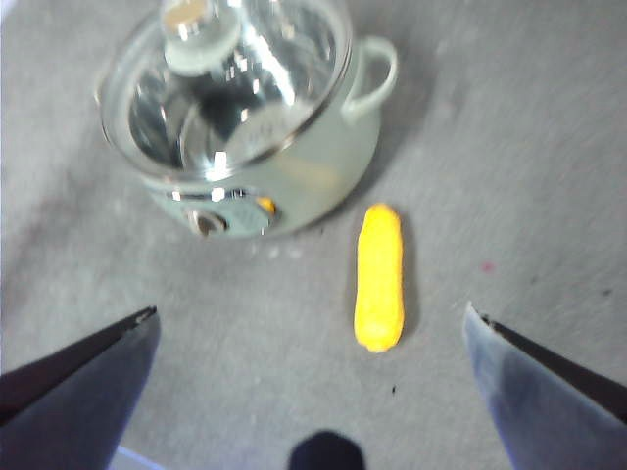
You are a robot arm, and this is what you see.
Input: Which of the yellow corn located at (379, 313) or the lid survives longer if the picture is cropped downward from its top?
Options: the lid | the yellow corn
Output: the yellow corn
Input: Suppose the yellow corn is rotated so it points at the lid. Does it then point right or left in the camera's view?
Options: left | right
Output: left
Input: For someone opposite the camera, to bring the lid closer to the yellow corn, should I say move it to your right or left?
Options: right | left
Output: left
